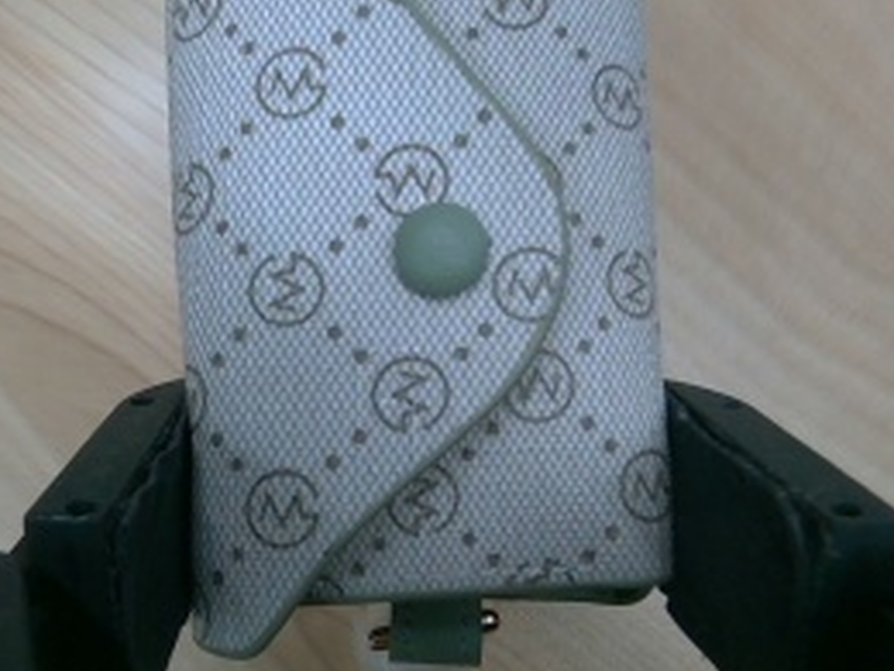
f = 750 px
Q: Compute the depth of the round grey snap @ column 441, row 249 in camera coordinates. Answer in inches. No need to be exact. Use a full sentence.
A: Along the camera's viewing axis, the round grey snap @ column 441, row 249 is 3 in out.
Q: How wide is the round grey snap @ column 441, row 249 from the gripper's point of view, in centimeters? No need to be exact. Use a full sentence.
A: The width of the round grey snap @ column 441, row 249 is 1 cm.
